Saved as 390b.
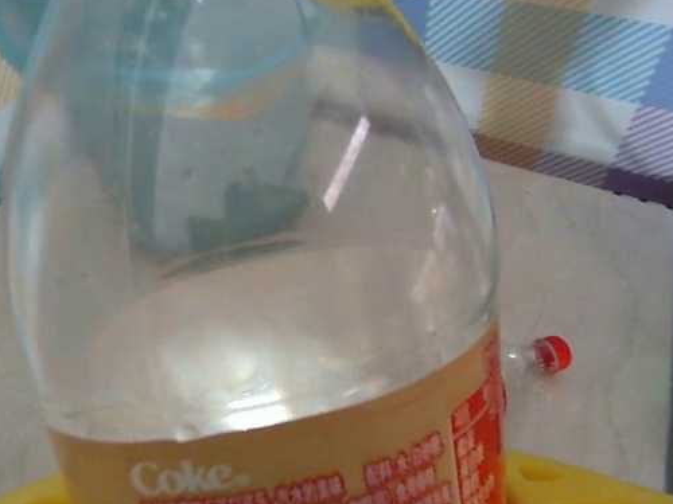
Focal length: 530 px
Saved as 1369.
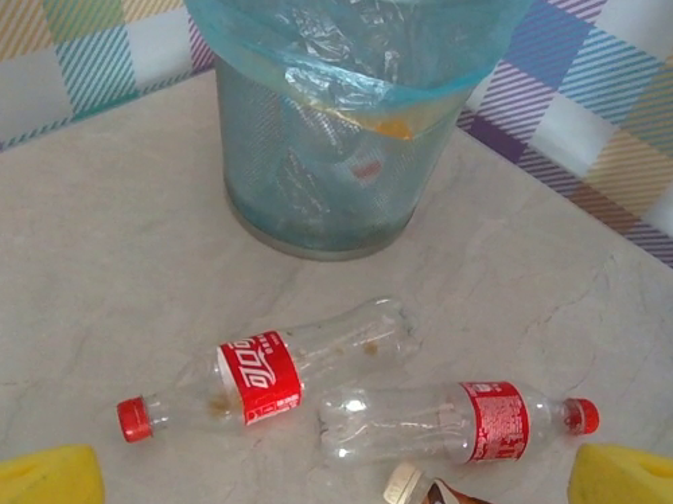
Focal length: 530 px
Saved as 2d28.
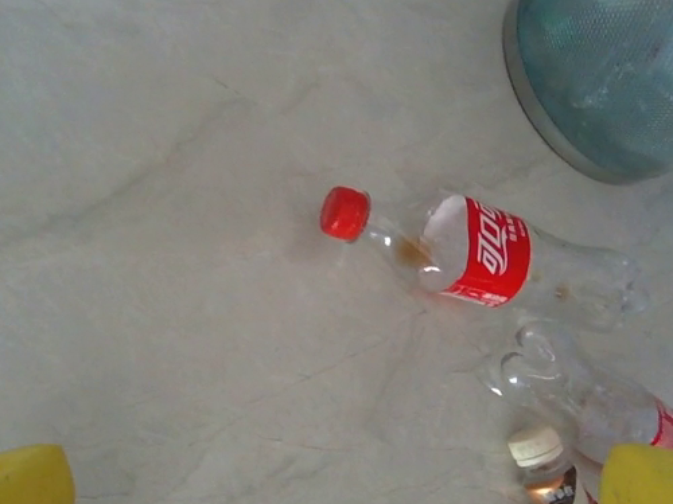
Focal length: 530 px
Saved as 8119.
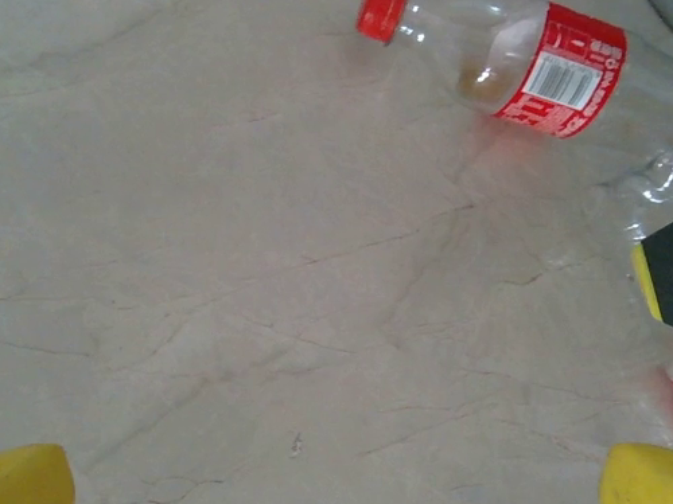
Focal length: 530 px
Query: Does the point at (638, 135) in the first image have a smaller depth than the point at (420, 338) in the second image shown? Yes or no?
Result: no
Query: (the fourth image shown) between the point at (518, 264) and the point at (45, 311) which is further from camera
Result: the point at (518, 264)
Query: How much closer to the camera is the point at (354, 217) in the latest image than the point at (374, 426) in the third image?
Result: 4.3 centimetres
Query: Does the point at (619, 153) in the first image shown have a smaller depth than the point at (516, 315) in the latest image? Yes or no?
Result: no
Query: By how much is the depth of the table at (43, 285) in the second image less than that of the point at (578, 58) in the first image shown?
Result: 14.3 centimetres
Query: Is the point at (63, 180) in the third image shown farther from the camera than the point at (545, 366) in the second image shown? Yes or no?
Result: no
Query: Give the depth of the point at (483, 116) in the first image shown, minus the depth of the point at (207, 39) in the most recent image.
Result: 42.8 centimetres
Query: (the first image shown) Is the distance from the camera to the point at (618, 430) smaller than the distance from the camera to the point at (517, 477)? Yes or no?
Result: no
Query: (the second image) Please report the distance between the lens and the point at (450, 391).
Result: approx. 40.3 centimetres
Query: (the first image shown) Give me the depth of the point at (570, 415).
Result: approx. 42.0 centimetres
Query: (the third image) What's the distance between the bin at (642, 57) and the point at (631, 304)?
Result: approx. 17.2 centimetres
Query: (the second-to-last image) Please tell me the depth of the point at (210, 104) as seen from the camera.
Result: approx. 33.4 centimetres
